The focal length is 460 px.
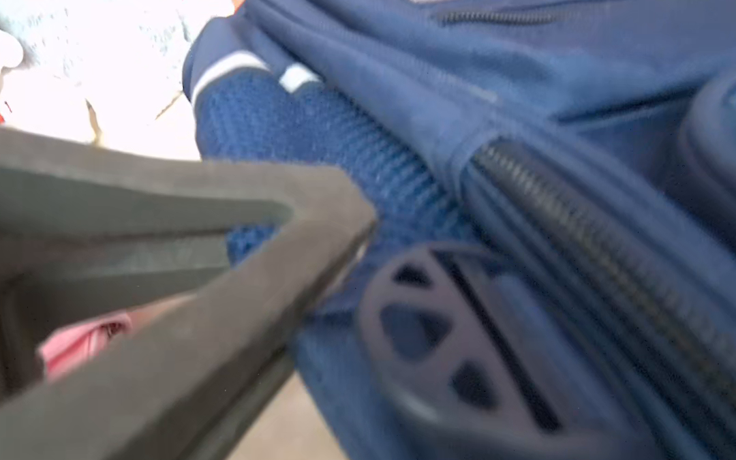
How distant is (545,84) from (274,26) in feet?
0.28

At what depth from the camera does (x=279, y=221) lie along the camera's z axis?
8.2cm

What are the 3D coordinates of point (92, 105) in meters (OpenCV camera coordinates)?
(-0.214, -0.090, 0.332)

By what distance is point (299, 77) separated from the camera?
0.13 metres

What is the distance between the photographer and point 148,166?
0.243 feet

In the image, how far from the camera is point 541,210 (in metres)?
0.08

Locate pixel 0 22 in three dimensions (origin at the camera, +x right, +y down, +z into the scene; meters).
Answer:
(-0.239, -0.126, 0.272)

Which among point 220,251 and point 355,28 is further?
point 355,28

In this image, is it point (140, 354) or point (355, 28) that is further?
point (355, 28)

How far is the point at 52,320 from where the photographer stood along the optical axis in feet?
0.27

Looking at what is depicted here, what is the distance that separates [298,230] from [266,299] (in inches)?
0.61

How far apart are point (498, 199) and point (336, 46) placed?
0.07 meters

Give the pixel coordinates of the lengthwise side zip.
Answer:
(679, 330)

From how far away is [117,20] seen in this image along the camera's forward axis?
12.37 inches

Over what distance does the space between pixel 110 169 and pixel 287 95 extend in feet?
0.20

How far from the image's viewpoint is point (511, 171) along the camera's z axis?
84mm

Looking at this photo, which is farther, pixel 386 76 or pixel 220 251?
pixel 386 76

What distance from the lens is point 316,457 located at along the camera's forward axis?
164 millimetres
